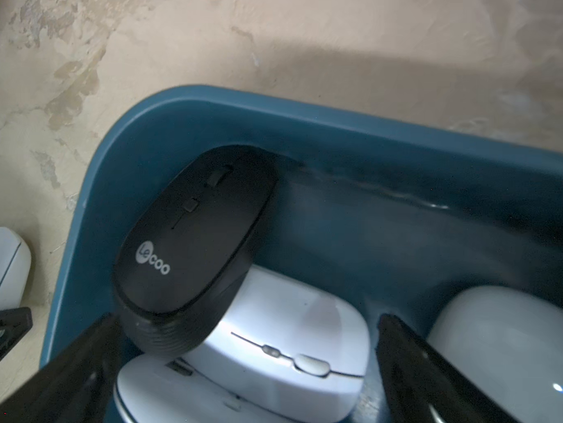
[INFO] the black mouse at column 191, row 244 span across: 5.5 centimetres
